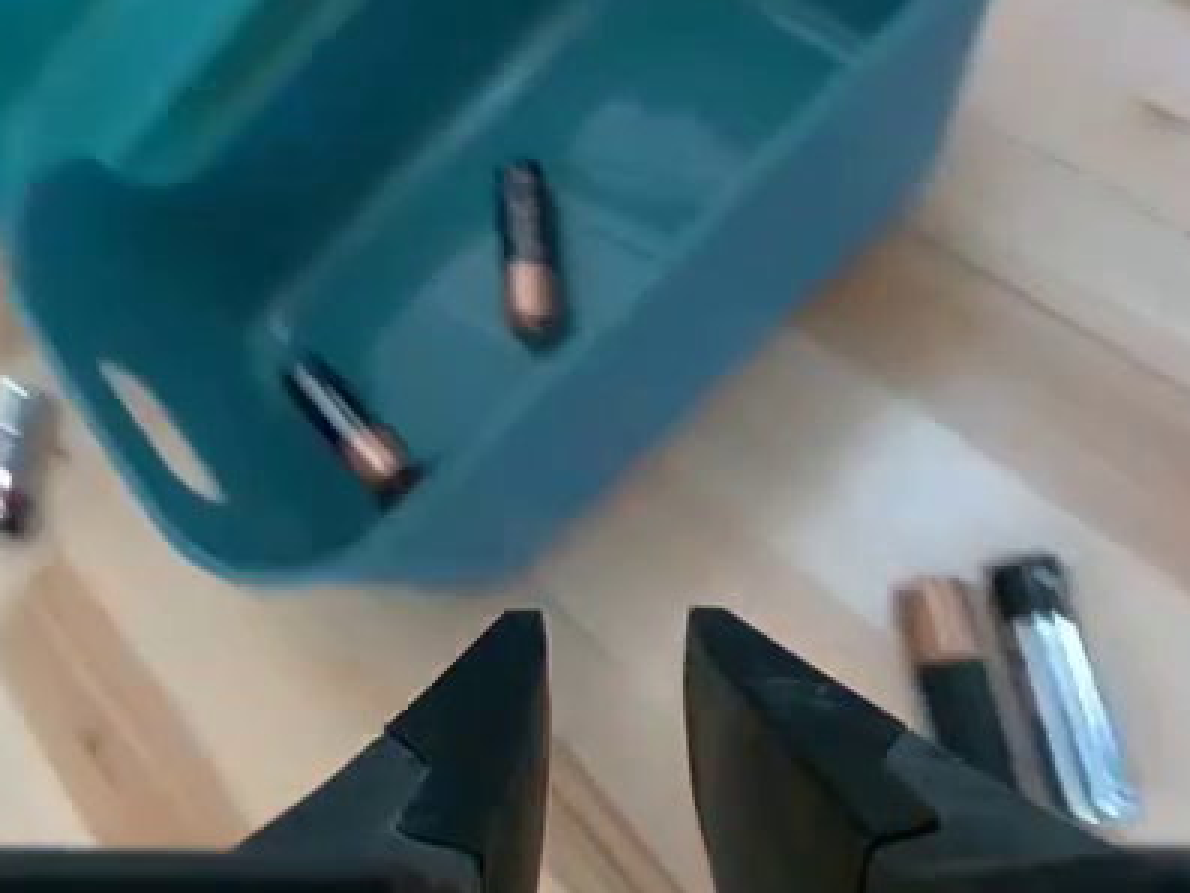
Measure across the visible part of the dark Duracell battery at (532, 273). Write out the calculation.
Actual span ~ 5.1 cm
Edge pixels: (523, 160), (539, 348)
Span in pixels = sqrt((539 - 523)**2 + (348 - 160)**2) = 189 px
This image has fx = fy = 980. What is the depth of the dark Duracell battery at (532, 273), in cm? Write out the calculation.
Distance = focal length * actual span / span in pixels = 980 * 5.1 / 189 = 26.4 cm
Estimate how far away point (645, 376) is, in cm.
19.0
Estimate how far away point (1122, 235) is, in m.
0.211
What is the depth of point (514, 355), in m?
0.254
